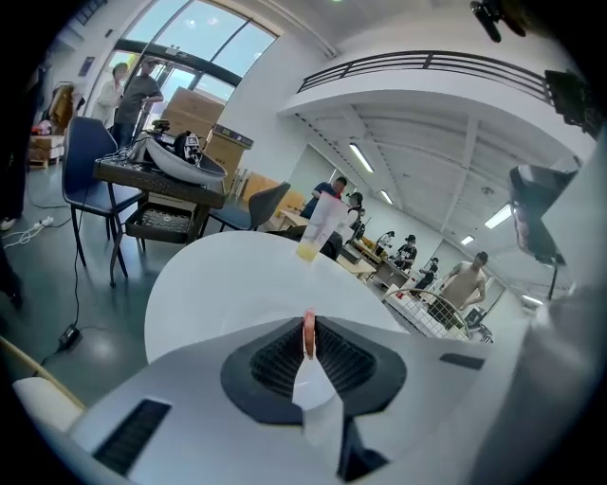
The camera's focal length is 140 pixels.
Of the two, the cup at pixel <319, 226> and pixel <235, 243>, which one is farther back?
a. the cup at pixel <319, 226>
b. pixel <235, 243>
a.
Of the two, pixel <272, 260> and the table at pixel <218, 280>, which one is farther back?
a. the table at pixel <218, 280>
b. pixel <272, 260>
b.
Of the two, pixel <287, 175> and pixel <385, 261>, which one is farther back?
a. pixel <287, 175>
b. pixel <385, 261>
a.
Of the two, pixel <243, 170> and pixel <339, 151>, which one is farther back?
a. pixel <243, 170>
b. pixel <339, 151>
b.
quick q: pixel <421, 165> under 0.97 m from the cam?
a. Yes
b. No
b.
